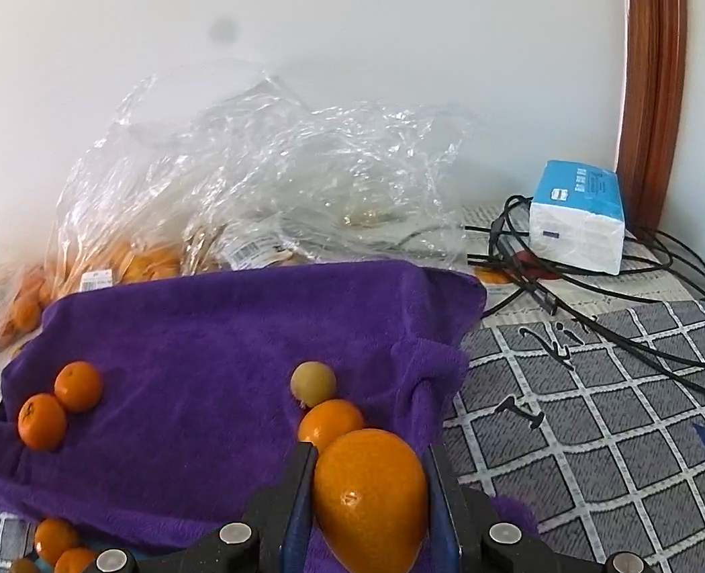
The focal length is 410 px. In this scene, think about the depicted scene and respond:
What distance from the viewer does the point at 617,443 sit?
191 mm

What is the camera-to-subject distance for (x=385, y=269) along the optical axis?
0.977 ft

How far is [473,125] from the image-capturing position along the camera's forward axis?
1.389 ft

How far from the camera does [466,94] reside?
1.327 feet

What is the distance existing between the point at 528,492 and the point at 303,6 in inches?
17.33

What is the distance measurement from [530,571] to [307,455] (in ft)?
0.210

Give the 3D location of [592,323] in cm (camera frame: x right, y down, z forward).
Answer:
(18.1, 2.2, 27.5)

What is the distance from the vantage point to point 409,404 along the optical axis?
0.209m

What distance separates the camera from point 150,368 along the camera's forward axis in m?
0.289

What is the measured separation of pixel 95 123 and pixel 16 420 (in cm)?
31.5

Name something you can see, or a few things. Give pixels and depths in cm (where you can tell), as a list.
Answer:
- door frame among black cables (650, 172)
- pale yellowish fruit (313, 381): 23.5 cm

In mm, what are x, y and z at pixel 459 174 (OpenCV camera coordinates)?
(120, -130, 452)

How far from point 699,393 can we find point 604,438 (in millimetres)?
100

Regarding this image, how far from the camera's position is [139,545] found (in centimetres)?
16.5

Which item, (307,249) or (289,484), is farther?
(307,249)

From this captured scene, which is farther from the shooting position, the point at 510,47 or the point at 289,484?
the point at 510,47

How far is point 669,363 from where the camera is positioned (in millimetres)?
236

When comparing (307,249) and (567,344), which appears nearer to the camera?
(567,344)
